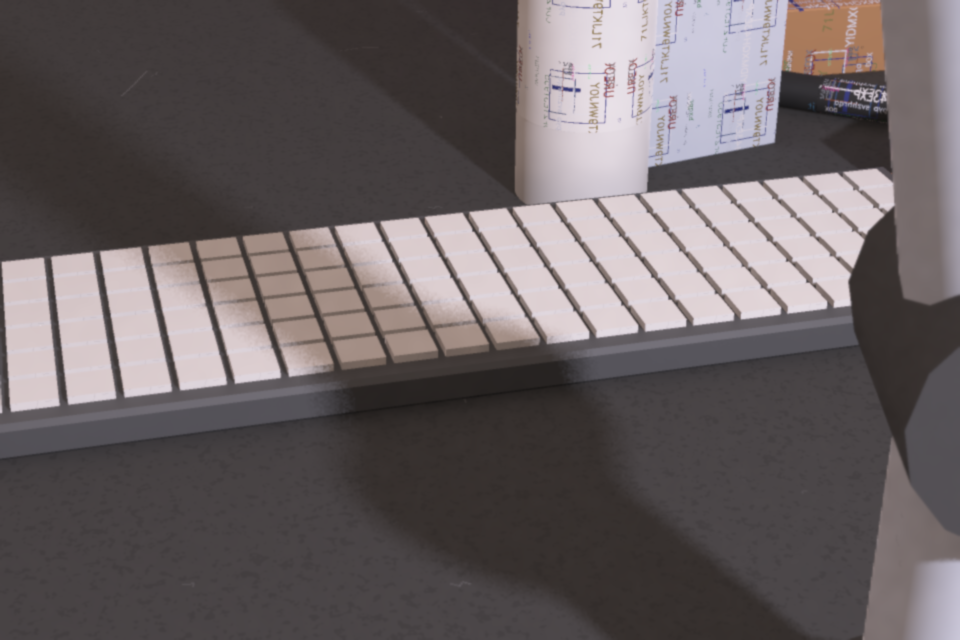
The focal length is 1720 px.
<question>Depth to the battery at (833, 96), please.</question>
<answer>0.854 meters</answer>
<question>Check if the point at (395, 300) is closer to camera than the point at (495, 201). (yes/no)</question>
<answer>yes</answer>
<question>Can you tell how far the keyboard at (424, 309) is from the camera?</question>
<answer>0.645 meters</answer>
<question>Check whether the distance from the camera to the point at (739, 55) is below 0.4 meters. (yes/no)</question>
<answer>no</answer>
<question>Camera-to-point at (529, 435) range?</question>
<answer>0.598 meters</answer>
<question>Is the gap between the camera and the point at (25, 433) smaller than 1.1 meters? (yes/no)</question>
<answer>yes</answer>
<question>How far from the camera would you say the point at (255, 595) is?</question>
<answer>0.518 meters</answer>
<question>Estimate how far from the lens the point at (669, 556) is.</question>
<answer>0.537 meters</answer>
